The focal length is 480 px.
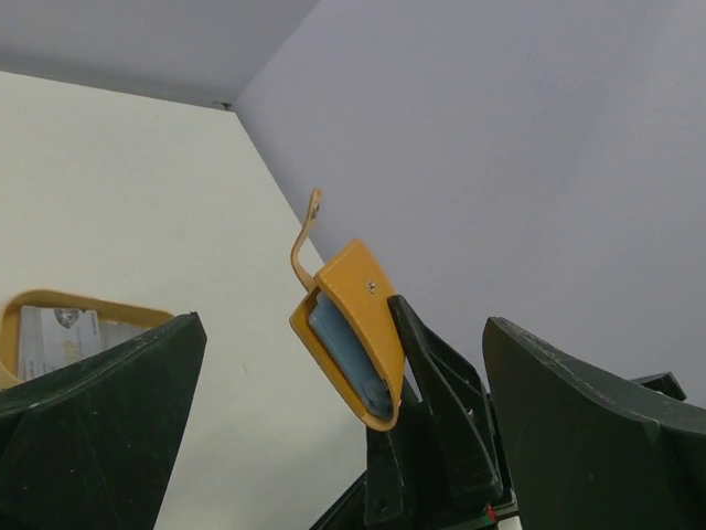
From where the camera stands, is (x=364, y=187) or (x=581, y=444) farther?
(x=364, y=187)

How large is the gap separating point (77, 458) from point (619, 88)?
2.615 feet

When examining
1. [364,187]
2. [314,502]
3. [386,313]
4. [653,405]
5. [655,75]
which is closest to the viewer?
[653,405]

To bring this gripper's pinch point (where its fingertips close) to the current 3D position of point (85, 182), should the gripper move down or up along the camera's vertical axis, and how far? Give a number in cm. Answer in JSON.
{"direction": "up", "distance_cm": 12.5}

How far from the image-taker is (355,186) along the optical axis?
3.003 ft

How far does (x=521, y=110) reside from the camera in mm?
755

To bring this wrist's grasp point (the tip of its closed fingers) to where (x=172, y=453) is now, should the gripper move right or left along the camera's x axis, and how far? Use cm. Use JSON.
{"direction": "left", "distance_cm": 4.5}

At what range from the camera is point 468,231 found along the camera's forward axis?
825 mm

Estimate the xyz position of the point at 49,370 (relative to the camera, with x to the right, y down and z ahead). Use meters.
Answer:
(-0.285, 0.099, 0.447)

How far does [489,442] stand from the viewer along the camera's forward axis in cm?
25.2

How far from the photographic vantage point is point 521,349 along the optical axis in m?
0.114

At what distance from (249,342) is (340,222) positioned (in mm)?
351

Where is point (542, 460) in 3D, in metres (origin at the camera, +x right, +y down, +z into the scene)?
(0.040, 0.041, 0.100)

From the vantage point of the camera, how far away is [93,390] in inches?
3.48

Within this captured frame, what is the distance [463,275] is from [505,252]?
0.084 m

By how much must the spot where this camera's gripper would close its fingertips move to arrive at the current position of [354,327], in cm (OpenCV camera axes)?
(0.3, 1.1, 7.3)

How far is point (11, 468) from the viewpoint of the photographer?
0.068 metres

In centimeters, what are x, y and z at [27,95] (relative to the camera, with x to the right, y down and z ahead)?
(-43.0, -22.3, 63.2)

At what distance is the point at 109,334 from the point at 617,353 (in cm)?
72.0

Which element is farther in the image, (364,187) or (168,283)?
(364,187)

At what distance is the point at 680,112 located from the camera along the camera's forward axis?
2.154ft

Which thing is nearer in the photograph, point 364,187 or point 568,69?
point 568,69

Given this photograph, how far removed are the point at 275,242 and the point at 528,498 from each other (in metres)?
0.765

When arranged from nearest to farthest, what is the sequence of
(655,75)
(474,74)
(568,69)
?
(655,75) < (568,69) < (474,74)

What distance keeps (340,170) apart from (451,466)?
0.751 metres

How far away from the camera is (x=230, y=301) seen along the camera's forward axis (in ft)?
2.273

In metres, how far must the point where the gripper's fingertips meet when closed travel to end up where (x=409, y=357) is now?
0.128
